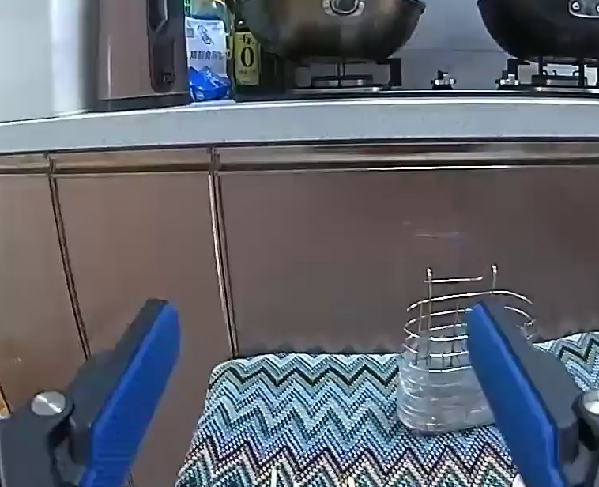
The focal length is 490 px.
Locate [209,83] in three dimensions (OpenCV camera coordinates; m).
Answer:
(-0.158, -0.274, 0.800)

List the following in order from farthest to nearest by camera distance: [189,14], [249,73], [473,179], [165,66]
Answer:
[249,73], [189,14], [165,66], [473,179]

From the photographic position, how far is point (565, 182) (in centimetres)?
54.0

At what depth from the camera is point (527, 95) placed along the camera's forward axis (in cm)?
57.0

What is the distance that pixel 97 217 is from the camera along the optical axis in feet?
2.112

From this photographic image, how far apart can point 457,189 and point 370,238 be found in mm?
124

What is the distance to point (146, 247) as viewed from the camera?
0.647 m

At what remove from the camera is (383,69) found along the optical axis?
2.713 feet

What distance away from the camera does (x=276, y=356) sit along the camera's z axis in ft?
2.153

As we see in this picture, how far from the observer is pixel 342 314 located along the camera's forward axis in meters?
0.642

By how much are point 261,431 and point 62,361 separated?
0.436 m

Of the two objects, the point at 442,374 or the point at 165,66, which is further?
the point at 165,66

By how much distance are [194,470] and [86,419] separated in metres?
0.420

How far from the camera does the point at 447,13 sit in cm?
99.1

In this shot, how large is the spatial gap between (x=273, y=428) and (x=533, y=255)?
0.386 m

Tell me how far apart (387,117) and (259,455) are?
0.399m

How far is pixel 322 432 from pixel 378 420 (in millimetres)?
65

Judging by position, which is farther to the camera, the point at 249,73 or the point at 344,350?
the point at 249,73

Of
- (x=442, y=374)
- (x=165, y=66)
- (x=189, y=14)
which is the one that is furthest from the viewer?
(x=189, y=14)

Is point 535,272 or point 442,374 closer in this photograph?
point 442,374

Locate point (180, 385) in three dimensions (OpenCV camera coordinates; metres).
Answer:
(-0.185, 0.225, 0.723)

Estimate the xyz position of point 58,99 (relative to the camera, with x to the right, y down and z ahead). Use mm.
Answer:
(-342, -191, 601)

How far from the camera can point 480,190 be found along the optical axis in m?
0.559
